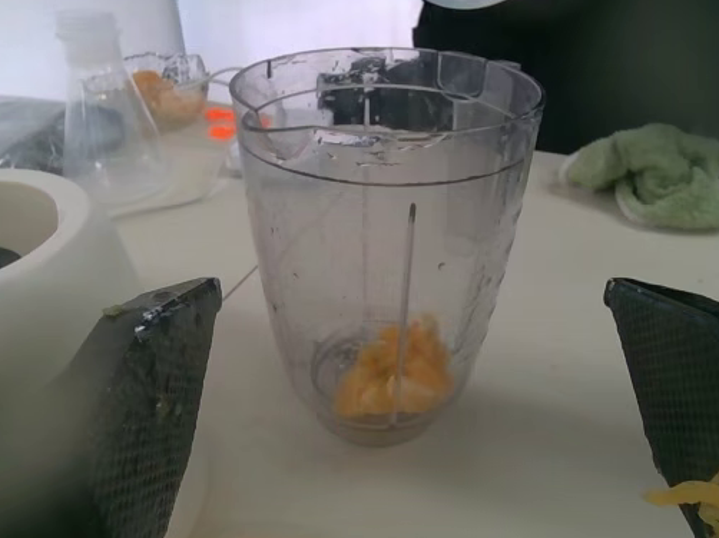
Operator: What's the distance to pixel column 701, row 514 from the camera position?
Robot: Roughly 7.2 cm from the viewpoint.
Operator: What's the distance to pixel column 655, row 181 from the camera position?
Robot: Roughly 50.7 cm from the viewpoint.
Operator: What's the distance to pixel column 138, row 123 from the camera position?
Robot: Roughly 54.1 cm from the viewpoint.
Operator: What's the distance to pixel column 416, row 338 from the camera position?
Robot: Roughly 24.8 cm from the viewpoint.
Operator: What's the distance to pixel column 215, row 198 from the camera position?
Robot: Roughly 52.9 cm from the viewpoint.
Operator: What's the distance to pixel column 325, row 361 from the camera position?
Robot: Roughly 25.4 cm from the viewpoint.
